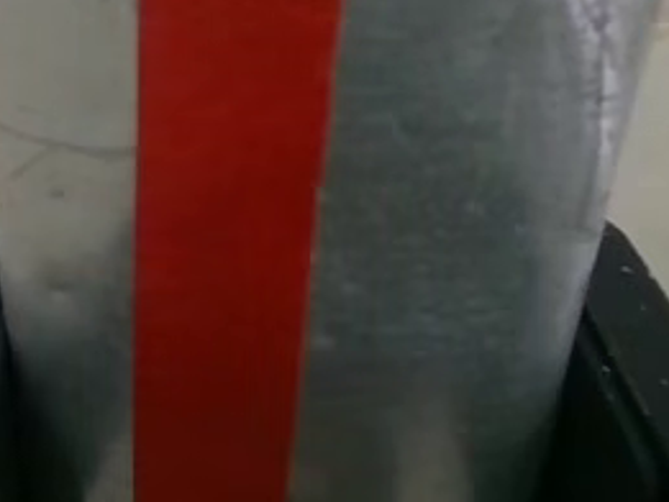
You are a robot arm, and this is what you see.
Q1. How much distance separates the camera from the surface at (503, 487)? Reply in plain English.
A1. The surface at (503, 487) lies at roughly 7.3 cm from the camera.

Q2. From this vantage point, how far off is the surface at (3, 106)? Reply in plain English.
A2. In camera coordinates, the surface at (3, 106) has a depth of 5.7 cm.

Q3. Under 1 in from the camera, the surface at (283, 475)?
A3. No.

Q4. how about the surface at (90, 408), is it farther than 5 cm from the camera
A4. Yes.

